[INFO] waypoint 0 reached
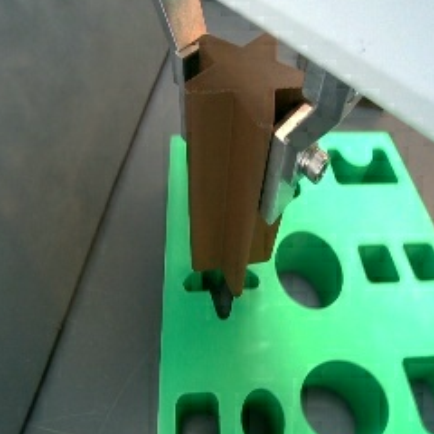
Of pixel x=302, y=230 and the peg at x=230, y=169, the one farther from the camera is pixel x=302, y=230.
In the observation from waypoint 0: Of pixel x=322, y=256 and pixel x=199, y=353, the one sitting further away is pixel x=322, y=256.
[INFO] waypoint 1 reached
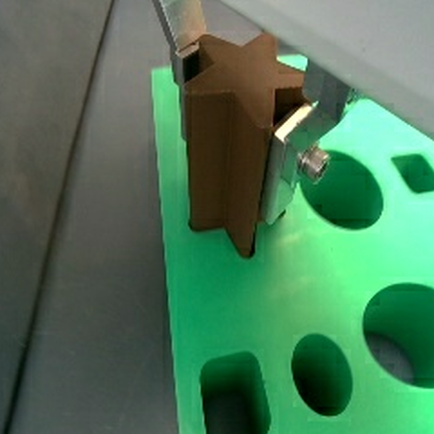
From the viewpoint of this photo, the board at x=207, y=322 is 0.135 m away.
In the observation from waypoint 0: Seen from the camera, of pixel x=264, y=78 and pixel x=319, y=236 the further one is pixel x=319, y=236.
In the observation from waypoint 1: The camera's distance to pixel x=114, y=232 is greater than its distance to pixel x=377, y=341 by 0.036 m.
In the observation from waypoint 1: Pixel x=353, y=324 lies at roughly 0.138 m from the camera.
